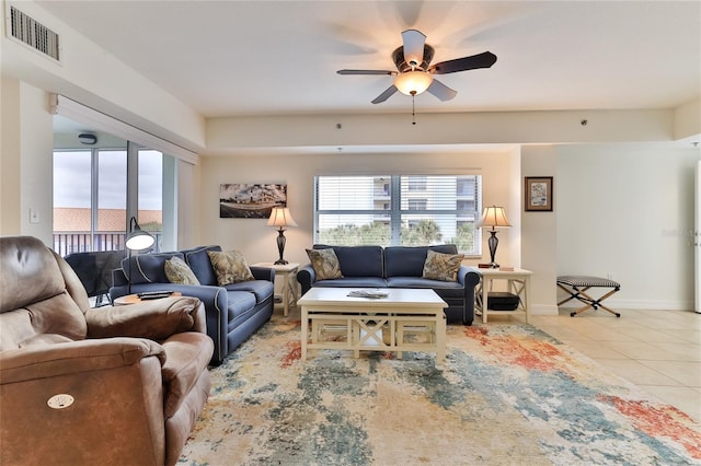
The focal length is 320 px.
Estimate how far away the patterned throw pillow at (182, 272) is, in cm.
275.6
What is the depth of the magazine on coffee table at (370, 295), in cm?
274.2
